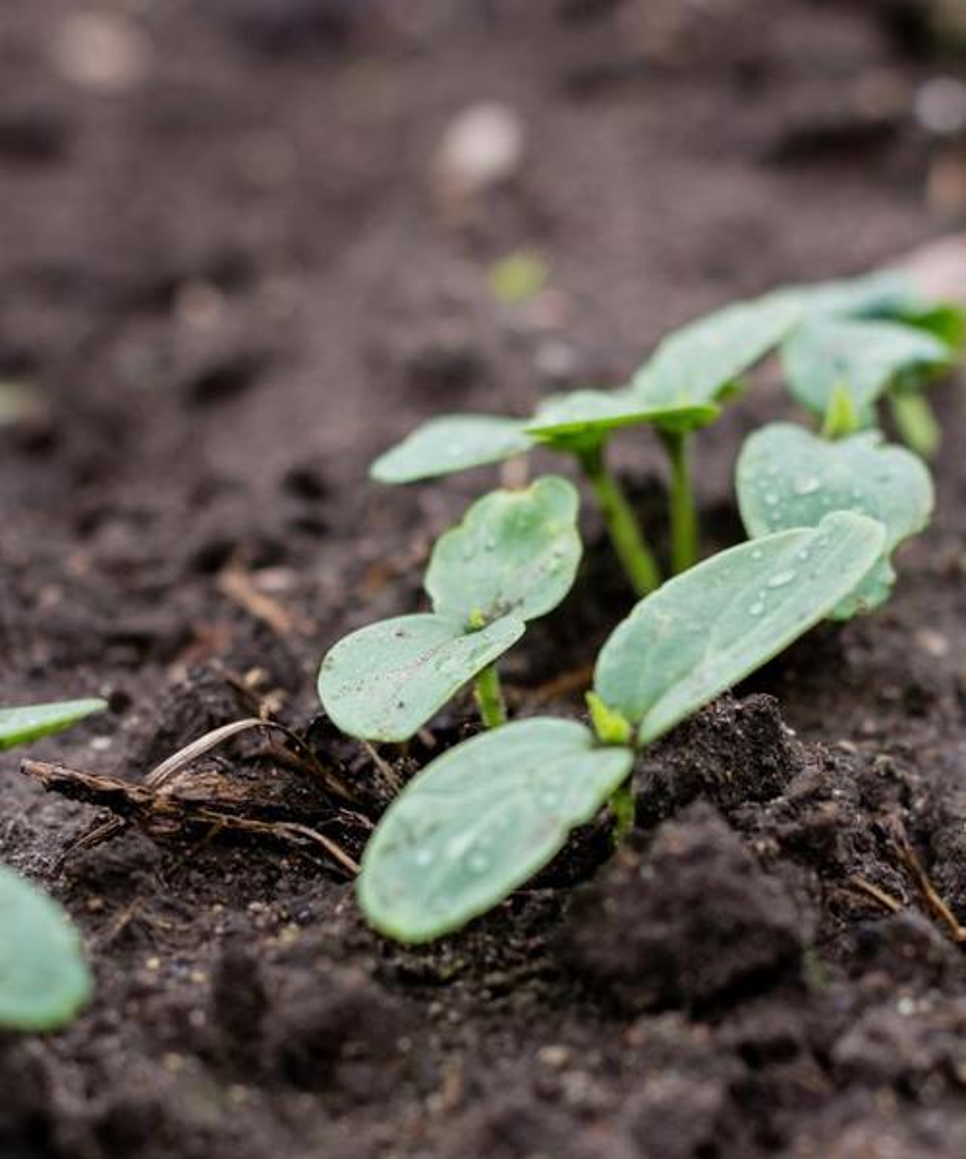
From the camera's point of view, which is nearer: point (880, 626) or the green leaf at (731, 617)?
The green leaf at (731, 617), it seems.
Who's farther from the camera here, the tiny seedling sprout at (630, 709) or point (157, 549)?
Point (157, 549) is the farther one.
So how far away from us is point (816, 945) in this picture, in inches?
Point (816, 945) sits about 9.4in away.
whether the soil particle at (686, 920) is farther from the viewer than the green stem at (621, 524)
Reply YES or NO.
NO
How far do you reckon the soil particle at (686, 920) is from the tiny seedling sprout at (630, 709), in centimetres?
They're about 2.3cm apart.
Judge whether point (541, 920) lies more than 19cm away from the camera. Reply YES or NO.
YES
